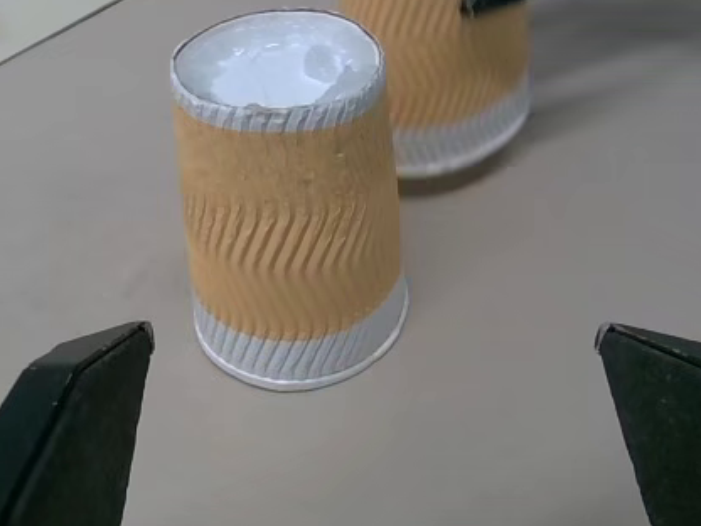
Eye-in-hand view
(1) Which has the larger depth value, the spot at [361, 179] or the spot at [627, 304]? Use a full sentence.
Solution: From the camera's viewpoint, the farther of the spot at [361, 179] and the spot at [627, 304] is the spot at [627, 304].
(2) What's the 3D distance the spot at [666, 252] to the spot at [272, 417]? Use a full sentence.
Solution: A straight line from the spot at [666, 252] to the spot at [272, 417] would be 5.7 in long.
(3) Verify: the spot at [272, 417] has smaller depth from the camera than the spot at [666, 252].
Solution: yes
(4) If I drew a straight line from the spot at [361, 179] to the spot at [469, 393], how long would it be? Use a full sentence.
Solution: The Euclidean distance from the spot at [361, 179] to the spot at [469, 393] measures 2.8 in.
